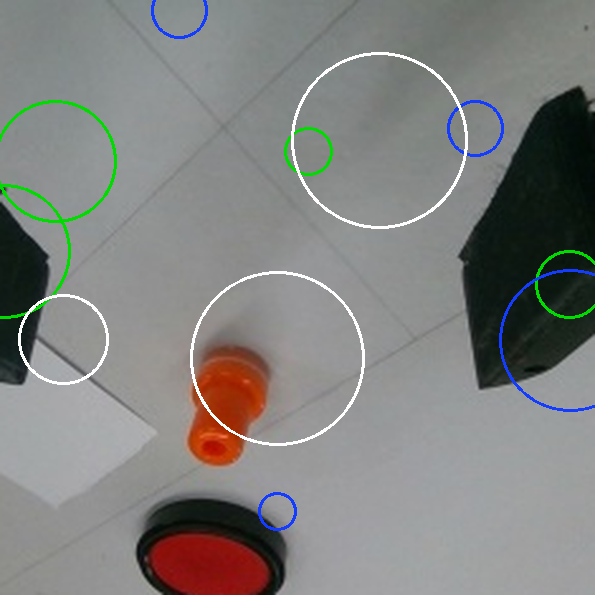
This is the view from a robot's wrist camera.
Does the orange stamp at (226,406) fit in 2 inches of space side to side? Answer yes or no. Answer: yes
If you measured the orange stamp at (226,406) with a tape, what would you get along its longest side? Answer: 1.5 inches
